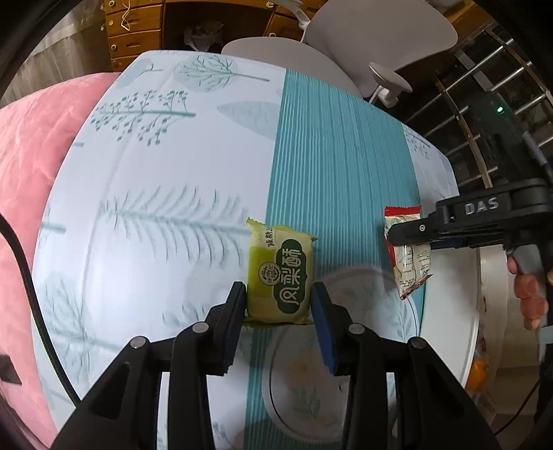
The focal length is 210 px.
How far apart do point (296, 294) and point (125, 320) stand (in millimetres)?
132

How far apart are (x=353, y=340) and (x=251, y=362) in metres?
0.11

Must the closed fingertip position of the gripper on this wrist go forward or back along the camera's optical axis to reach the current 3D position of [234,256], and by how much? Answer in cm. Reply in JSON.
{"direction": "forward", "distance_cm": 3.4}

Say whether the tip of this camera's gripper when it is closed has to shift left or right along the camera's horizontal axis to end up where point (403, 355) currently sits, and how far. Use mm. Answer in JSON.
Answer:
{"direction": "right", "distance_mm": 49}

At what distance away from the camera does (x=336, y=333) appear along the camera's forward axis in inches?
2.86

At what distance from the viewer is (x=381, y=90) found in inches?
20.35

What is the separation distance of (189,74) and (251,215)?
20.7cm

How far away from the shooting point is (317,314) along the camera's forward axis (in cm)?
9.6

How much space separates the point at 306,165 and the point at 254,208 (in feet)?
0.25

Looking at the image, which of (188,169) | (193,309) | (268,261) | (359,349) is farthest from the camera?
(188,169)

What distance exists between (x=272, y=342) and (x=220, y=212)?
115mm

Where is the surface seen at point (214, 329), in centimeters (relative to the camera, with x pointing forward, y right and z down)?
(7.5, -2.4, 3.7)

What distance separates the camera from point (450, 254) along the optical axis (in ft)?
0.87

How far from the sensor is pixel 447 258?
260mm

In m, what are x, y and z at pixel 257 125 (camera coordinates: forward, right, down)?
(0.203, -0.019, -0.116)

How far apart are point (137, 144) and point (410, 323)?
1.182 ft

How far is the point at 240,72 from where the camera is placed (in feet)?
0.72

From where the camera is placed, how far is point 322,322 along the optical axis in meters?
0.09

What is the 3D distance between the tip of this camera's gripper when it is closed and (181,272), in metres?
0.07

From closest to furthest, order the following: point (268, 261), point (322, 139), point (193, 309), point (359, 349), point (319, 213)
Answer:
1. point (359, 349)
2. point (268, 261)
3. point (193, 309)
4. point (319, 213)
5. point (322, 139)

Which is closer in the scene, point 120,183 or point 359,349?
point 359,349

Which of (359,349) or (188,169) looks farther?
(188,169)

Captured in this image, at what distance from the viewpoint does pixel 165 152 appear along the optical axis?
166mm

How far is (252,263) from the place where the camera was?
0.379 feet

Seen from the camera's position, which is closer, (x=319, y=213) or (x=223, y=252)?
(x=223, y=252)

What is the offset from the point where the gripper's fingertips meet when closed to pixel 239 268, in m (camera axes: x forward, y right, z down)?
(0.033, -0.028, -0.008)

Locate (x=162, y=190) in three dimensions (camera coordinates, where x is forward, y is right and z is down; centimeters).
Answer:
(15.8, -9.5, -3.7)
